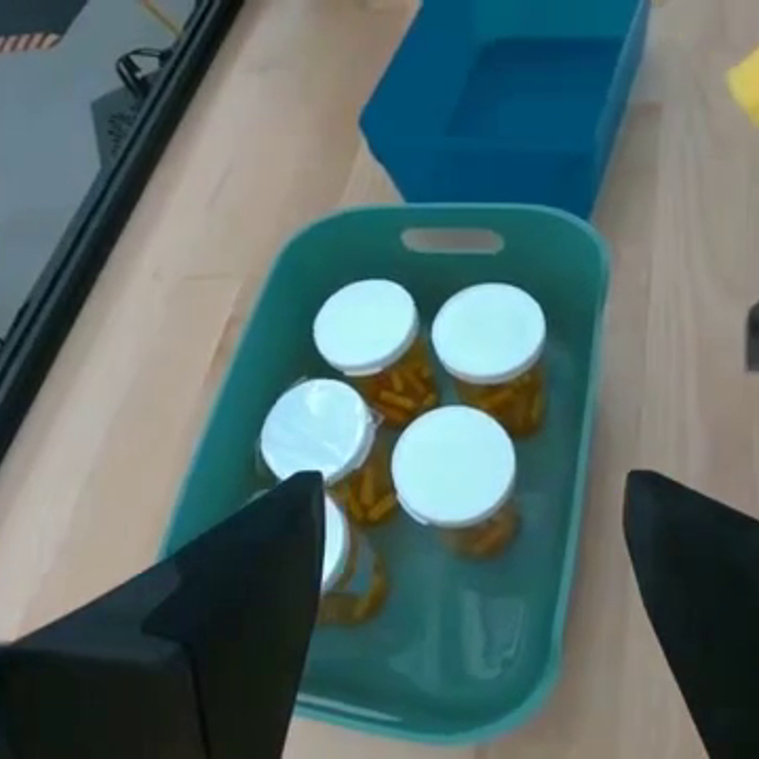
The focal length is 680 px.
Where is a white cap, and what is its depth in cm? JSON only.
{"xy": [456, 450], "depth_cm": 24.6}
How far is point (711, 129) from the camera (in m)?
0.38
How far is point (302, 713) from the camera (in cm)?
20.7
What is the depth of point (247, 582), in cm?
7.2
